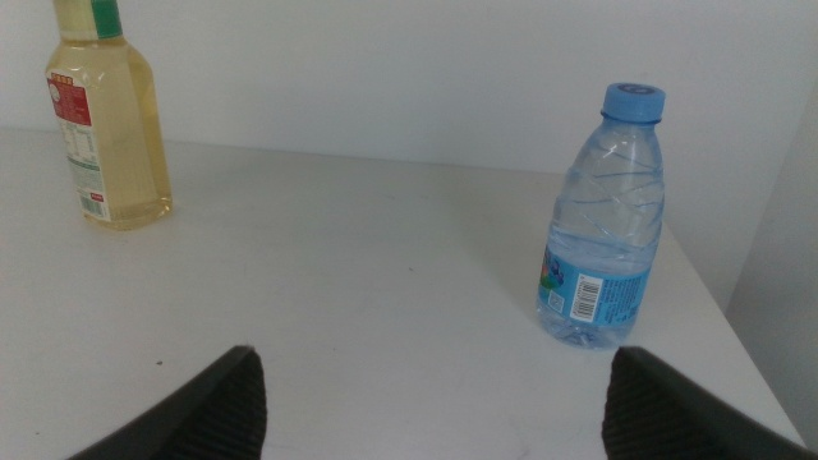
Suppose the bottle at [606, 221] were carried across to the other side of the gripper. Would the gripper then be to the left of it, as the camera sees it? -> No.
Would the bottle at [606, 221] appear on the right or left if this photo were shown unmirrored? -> Right.
